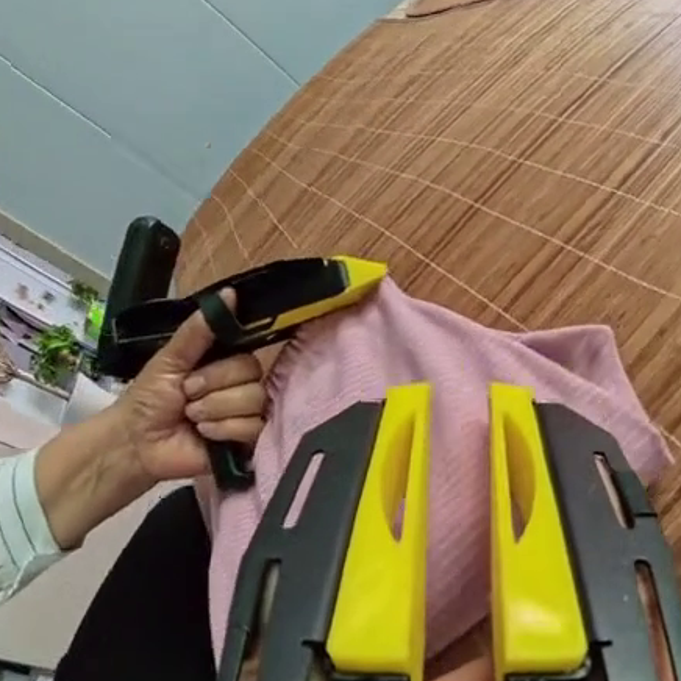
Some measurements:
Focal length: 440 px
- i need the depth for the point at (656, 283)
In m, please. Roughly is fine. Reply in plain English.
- From the viewpoint of this photo, the point at (656, 283) is 0.20 metres away.
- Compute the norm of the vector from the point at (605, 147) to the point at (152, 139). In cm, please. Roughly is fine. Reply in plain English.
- The direct distance between the point at (605, 147) and the point at (152, 139) works out to 172 centimetres.
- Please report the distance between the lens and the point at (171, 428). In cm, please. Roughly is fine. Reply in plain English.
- Along the camera's viewing axis, the point at (171, 428) is 28 centimetres out.
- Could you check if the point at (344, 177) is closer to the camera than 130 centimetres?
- Yes.
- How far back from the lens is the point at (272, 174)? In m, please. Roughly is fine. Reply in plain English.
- The point at (272, 174) has a depth from the camera of 0.86 metres.
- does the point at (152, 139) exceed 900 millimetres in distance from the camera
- Yes.
